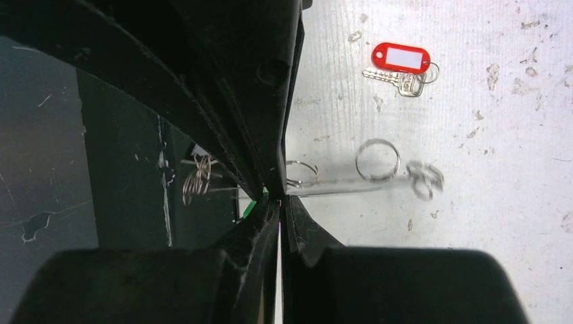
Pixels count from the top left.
Prompt: Estimate the distance between the fingertips and the red-tagged key near (396,57).
Response: about 17.6 cm

